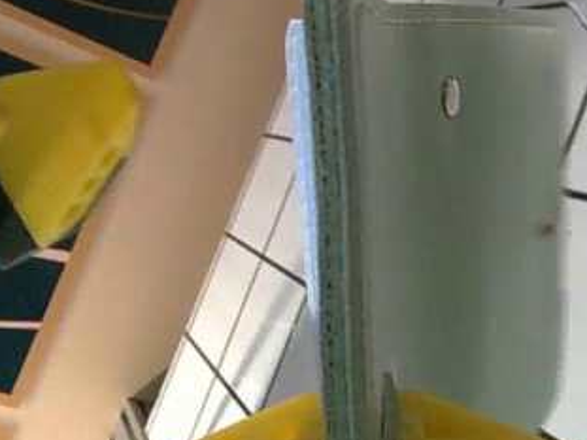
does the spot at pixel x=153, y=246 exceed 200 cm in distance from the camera no
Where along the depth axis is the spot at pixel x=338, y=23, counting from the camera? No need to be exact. 7 cm
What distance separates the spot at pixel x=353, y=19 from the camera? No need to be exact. 7 cm
